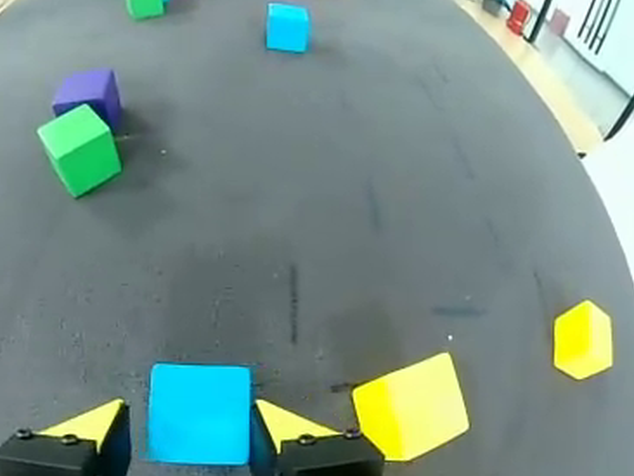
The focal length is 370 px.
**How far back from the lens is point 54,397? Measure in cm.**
Approximately 10.1 centimetres

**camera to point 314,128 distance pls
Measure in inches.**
Approximately 8.4 inches

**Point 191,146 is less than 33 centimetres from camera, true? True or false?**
True

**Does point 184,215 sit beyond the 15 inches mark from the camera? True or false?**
False

